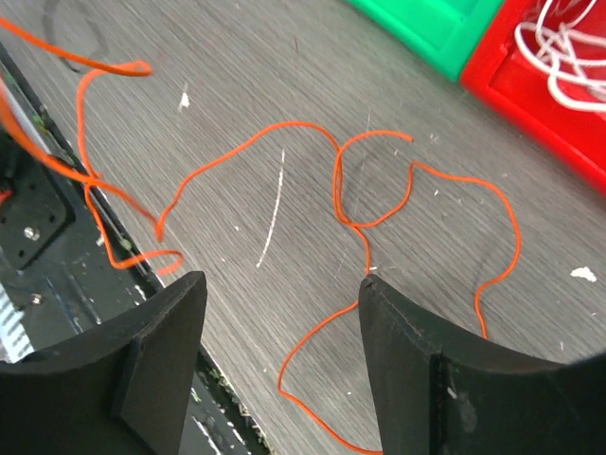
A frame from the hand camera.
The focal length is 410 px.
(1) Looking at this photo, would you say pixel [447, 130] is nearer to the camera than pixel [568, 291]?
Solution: No.
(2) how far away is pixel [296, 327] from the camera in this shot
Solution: Approximately 24.9 centimetres.
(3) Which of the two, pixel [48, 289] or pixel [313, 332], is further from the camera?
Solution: Pixel [48, 289].
